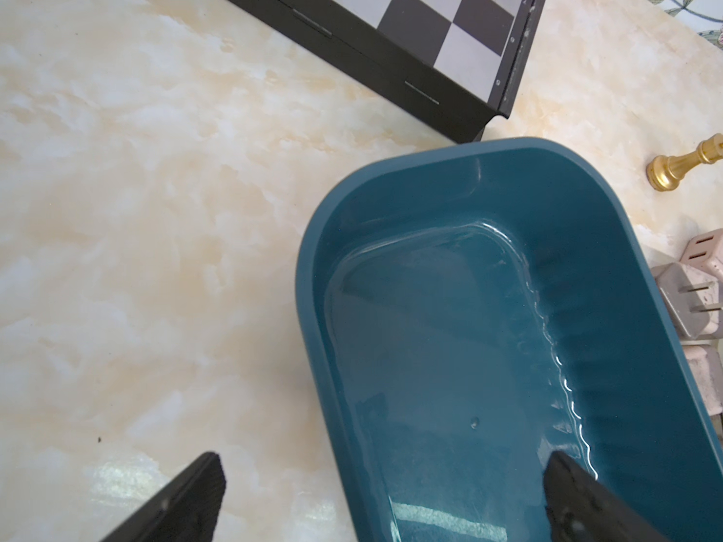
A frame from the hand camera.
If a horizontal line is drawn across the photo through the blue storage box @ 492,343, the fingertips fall below it.
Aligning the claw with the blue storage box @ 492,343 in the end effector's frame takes 6.4 cm to the right and 2.9 cm down.
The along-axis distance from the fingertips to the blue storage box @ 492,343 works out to 9.9 cm.
